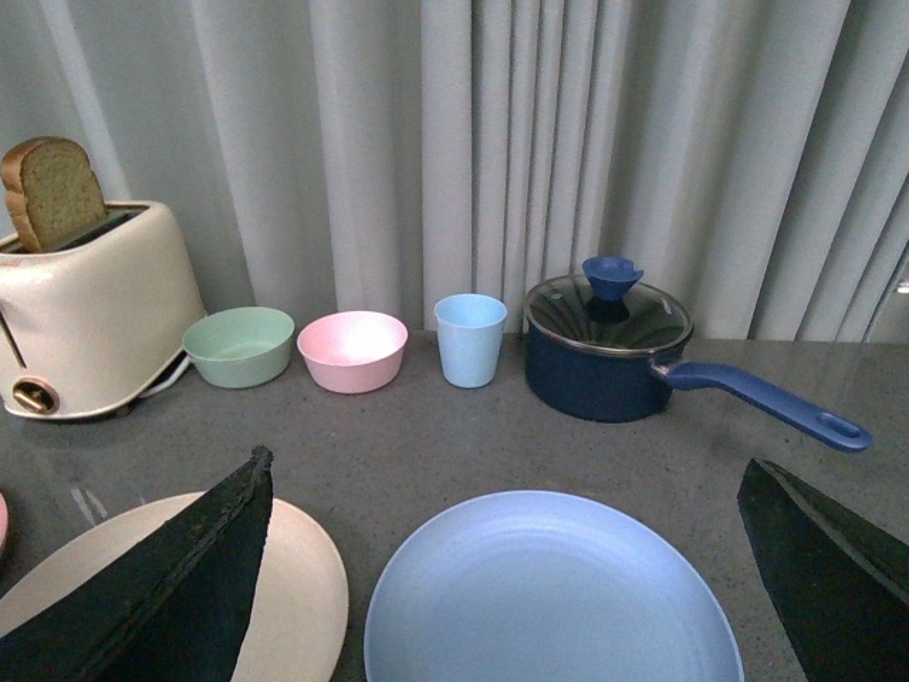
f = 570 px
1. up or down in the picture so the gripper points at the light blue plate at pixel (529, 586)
down
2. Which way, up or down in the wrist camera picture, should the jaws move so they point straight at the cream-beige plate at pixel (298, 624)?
down
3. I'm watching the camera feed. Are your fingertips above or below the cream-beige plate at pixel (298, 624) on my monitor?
above
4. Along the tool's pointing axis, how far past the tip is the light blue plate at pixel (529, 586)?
0.182 metres
